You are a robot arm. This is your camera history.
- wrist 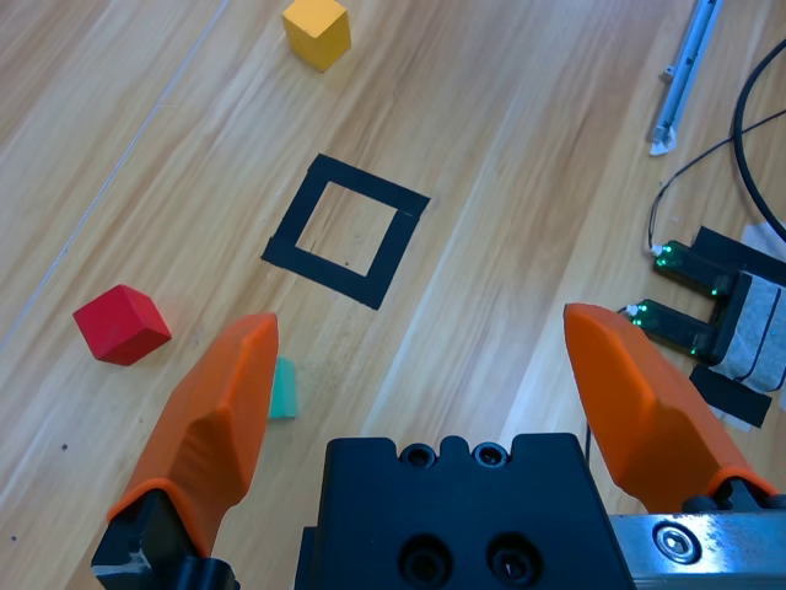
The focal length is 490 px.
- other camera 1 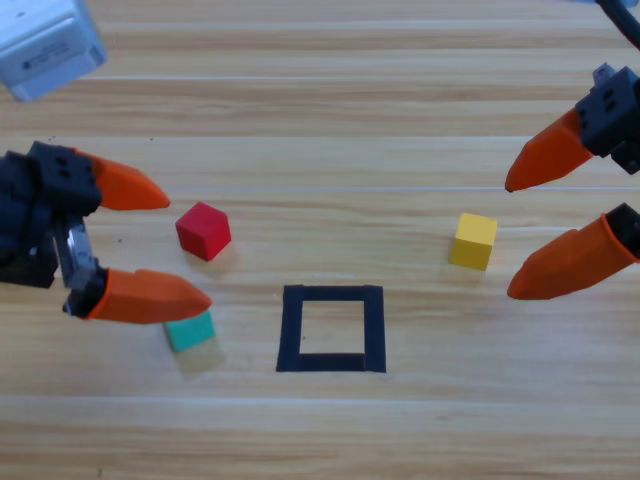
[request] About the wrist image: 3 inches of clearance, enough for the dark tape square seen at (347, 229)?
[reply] No.
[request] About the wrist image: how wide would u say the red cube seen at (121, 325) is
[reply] 2.1 inches.
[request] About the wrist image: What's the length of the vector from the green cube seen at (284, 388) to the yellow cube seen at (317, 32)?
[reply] 11.1 inches.
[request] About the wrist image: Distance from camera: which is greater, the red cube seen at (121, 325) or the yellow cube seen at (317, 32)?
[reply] The yellow cube.
